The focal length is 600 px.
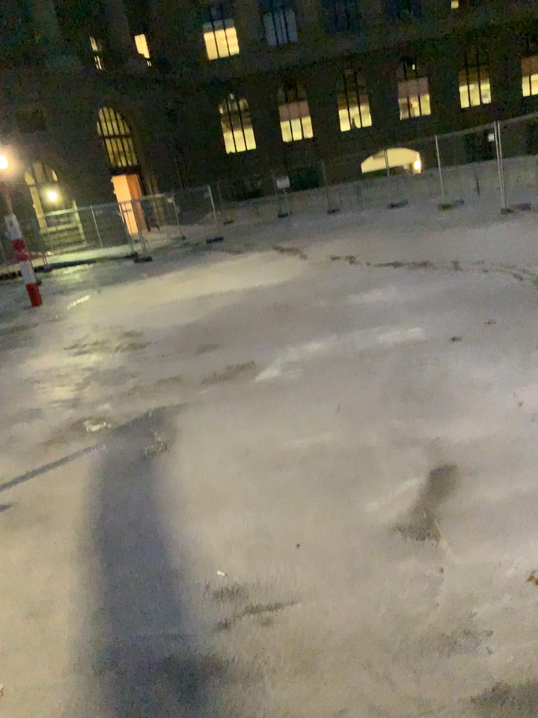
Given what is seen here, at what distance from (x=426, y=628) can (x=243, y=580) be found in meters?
0.81

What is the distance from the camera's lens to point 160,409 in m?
4.97

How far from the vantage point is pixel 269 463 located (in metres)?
3.71

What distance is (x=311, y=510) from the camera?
3.10m

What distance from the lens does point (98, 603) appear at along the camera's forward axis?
106 inches

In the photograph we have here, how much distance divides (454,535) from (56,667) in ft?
5.76

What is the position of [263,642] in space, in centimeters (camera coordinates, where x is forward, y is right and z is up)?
(230, -2, -112)

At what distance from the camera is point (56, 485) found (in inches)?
153

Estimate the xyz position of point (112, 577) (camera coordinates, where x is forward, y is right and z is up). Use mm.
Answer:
(2832, -738, -1074)

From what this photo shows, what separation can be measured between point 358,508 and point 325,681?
105 cm

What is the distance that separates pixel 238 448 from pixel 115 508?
90 cm

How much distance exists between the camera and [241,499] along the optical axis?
3318 mm

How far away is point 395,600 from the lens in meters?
2.38

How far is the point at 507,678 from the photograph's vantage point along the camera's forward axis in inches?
77.6

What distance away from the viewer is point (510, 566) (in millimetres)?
2418

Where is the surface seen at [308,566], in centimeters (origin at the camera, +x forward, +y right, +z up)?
(266, 18, -96)
